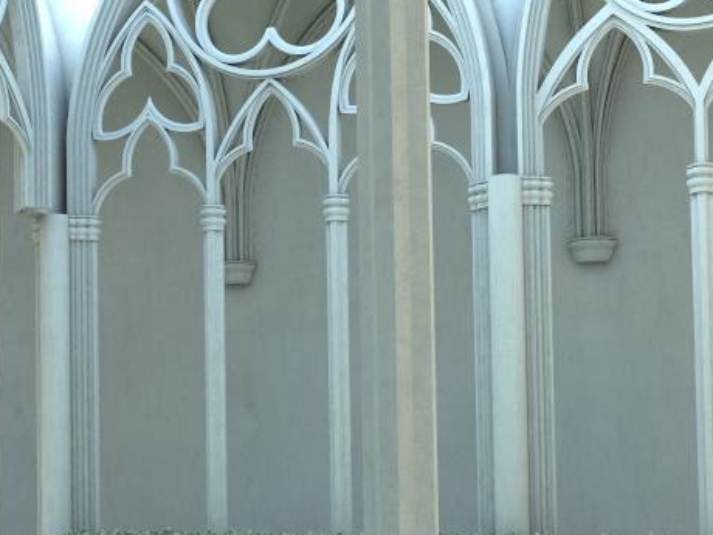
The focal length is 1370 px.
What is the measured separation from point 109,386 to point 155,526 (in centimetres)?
199

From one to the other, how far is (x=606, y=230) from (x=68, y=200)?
6.32 meters

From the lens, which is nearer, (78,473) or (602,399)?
(78,473)

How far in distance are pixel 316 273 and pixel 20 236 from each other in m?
4.47

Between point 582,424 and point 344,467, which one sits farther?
point 582,424

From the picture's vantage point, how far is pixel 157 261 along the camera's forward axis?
18.3 m

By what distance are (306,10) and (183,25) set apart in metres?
3.97

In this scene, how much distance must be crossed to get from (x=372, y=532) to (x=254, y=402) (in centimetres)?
1400

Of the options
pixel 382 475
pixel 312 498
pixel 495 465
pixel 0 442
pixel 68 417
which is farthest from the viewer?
pixel 0 442

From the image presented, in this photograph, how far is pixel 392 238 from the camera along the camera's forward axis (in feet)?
12.1

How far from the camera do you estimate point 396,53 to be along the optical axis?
12.4 feet

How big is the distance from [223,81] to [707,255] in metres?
7.86

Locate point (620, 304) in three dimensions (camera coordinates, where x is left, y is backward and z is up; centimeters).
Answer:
(-308, -1614, -44)

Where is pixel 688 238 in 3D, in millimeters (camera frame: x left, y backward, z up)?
(-3810, -15971, 326)

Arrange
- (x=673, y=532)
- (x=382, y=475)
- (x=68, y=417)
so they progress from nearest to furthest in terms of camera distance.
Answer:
(x=382, y=475)
(x=68, y=417)
(x=673, y=532)

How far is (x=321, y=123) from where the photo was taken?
17.7 metres

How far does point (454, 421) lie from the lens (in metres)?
16.7

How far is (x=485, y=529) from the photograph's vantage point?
12092 millimetres

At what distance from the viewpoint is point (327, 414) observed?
56.5 ft

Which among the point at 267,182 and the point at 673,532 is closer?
the point at 673,532

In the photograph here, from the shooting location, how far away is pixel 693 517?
1560 cm

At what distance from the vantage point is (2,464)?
18.8 meters

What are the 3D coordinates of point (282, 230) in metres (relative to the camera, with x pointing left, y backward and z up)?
(0.95, -17.70, 0.47)
